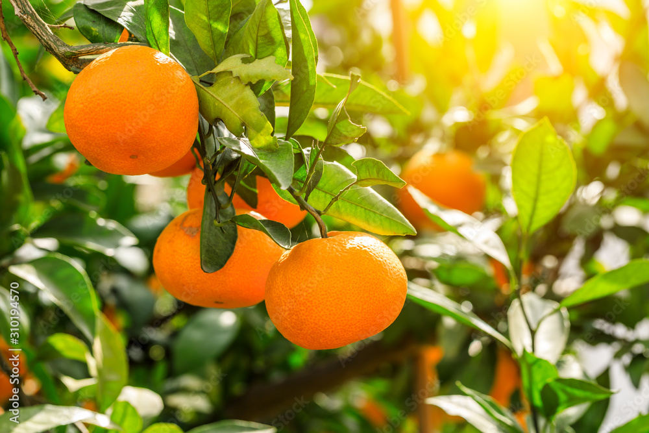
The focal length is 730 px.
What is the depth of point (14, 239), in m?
0.52
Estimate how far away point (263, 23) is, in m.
0.31
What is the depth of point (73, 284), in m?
0.45
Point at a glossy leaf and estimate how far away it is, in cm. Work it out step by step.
Pixel: (339, 91)
Opposite edges: (276, 86), (407, 111)
Apparent size = sqrt((407 - 276)**2 + (111 - 86)**2) = 133 px
Physical size ~ 7.4 cm
Depth = focal length * physical size / apparent size = 730 * 7.4 / 133 = 40.6 cm
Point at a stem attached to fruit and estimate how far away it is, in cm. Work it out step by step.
Pixel: (310, 211)
Opposite edges: (289, 186), (328, 236)
Apparent size = sqrt((328 - 289)**2 + (236 - 186)**2) = 63 px
Physical size ~ 2.8 cm
Depth = focal length * physical size / apparent size = 730 * 2.8 / 63 = 32.4 cm
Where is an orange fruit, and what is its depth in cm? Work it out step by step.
Pixel: (335, 290)
Opposite edges: (266, 308), (405, 271)
Apparent size = sqrt((405 - 266)**2 + (308 - 271)**2) = 144 px
Physical size ~ 6.2 cm
Depth = focal length * physical size / apparent size = 730 * 6.2 / 144 = 31.4 cm
